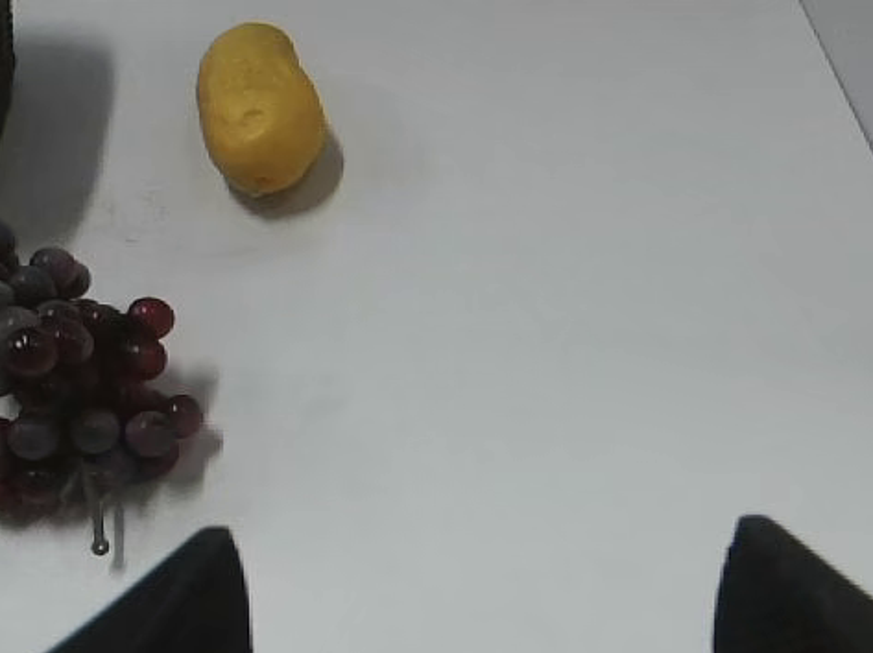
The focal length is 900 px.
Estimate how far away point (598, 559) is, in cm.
35.8
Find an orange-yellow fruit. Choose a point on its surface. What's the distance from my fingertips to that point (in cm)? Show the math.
Where the fingertips would meet: pixel (489, 599), depth ≈ 12.1 cm
Orange-yellow fruit: pixel (263, 107), depth ≈ 42.2 cm
Forward = object depth − fingertip depth = 42.2 − 12.1 = 30.1 cm
Right of the fingertips ≈ -10.8 cm
Down from the fingertips ≈ -16.5 cm
Total distance = √(forward² + right² + down²) = √(30.1² + (-10.8)² + (-16.5)²) = 36.0 cm
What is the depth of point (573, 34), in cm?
57.2
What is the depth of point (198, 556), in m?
0.107
